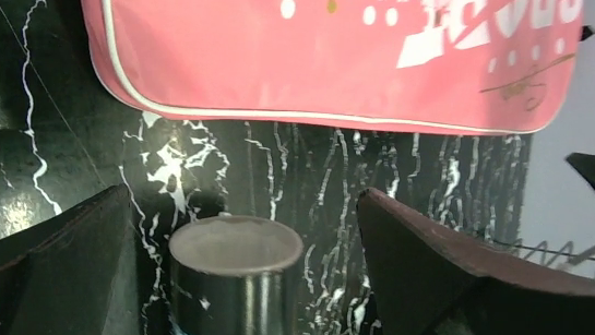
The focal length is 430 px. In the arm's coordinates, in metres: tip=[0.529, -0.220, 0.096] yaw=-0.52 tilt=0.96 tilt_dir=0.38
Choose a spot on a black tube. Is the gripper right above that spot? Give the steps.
Black tube: at (235, 263)
Spot straight below the gripper: (134, 159)
Error right in the picture ≈ 0.024 m
Error up in the picture ≈ -0.045 m
Picture right, in the arm's axes = (cos(yaw), sin(yaw)) = (cos(-0.52), sin(-0.52)) = (0.868, -0.497)
Picture up, in the arm's axes = (-sin(yaw), cos(yaw)) = (0.497, 0.868)
Move = error right × picture right + error up × picture up = 0.024 × (0.868, -0.497) + (-0.045) × (0.497, 0.868) = (-0.002, -0.051) m
New position = tip + move = (0.529, -0.220) + (-0.002, -0.051) = (0.527, -0.271) m
Distance to move = √((-0.002)² + (-0.051)²) = 0.051 m
Lined up (within 0.02 m)? 0.051 ≥ 0.02, so no
